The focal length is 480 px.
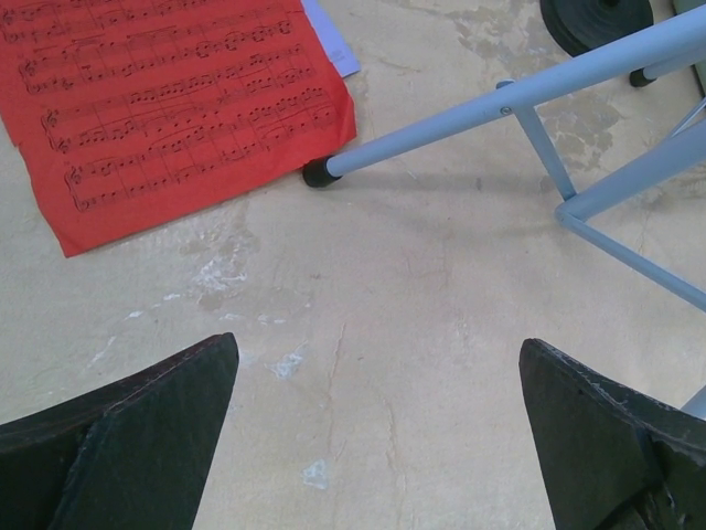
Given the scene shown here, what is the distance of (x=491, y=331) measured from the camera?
1.099 ft

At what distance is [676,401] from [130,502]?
39.3cm

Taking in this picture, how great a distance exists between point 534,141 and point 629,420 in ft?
0.716

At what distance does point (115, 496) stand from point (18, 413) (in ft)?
0.801

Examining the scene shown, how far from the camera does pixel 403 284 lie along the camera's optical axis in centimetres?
33.3

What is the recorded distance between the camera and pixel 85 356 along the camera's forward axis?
29.3 centimetres

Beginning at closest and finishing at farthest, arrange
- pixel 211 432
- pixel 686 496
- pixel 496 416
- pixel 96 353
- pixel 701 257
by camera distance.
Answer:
pixel 686 496 → pixel 211 432 → pixel 96 353 → pixel 496 416 → pixel 701 257

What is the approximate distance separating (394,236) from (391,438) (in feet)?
0.449

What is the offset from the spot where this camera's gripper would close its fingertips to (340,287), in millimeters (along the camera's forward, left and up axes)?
(177, 15, 10)

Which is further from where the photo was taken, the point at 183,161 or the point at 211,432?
the point at 183,161

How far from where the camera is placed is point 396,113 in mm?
361

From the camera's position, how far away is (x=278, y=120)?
0.339 metres

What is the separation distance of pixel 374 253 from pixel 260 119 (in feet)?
0.399

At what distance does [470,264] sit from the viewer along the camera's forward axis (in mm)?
343

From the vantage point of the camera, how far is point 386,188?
1.136ft

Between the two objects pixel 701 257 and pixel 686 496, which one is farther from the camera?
pixel 701 257

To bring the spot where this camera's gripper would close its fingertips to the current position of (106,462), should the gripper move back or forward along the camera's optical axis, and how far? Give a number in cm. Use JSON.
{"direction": "back", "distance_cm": 6.2}

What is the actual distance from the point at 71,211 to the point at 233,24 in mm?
171

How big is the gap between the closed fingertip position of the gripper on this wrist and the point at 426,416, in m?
0.188

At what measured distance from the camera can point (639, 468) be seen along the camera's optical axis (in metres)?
0.071

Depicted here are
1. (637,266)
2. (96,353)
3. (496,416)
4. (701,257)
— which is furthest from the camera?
(701,257)

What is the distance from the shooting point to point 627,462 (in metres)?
0.075

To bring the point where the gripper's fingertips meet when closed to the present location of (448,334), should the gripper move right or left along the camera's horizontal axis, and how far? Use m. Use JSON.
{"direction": "right", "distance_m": 0.060}

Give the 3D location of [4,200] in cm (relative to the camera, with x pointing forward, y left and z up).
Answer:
(30.5, 20.7, 3.9)

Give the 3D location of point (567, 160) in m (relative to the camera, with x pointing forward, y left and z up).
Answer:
(0.377, -0.178, 0.086)

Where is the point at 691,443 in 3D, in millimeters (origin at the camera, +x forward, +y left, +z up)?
(64, -49, -26)

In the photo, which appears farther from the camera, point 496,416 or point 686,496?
point 496,416
